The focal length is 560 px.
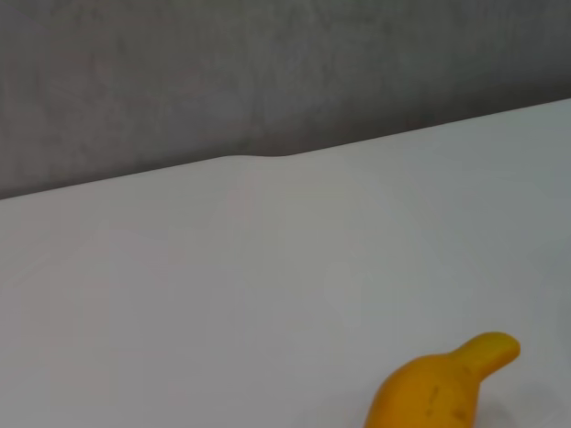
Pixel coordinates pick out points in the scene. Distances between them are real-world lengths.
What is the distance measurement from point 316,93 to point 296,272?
18.0 cm

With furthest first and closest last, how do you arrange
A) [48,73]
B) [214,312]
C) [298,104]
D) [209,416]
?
[298,104] → [48,73] → [214,312] → [209,416]

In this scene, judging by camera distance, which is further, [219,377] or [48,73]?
[48,73]

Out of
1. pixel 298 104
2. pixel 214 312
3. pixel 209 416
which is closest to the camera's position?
pixel 209 416

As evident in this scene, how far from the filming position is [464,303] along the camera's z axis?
14.06 inches

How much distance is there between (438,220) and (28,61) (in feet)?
1.061

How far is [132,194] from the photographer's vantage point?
1.485 ft

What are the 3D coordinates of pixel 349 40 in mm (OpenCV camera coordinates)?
(53, -145, 470)

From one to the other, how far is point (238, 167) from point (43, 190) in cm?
16.3

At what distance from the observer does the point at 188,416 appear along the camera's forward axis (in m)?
0.297

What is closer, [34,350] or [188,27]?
[34,350]

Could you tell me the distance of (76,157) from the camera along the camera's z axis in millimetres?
460

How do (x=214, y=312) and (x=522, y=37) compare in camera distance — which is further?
(x=522, y=37)

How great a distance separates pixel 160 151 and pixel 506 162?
290mm

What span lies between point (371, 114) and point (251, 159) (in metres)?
0.120

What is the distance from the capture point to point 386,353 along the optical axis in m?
0.327

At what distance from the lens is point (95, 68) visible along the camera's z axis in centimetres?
42.7

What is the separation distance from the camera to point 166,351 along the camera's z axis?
1.106 ft

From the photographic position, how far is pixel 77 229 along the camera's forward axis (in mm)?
422

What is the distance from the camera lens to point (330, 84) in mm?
487

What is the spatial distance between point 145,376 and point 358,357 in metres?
0.123

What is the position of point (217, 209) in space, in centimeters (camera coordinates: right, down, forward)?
(-5.3, -0.3, 43.3)

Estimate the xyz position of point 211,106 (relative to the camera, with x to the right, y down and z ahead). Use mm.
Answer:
(-62, -90, 468)
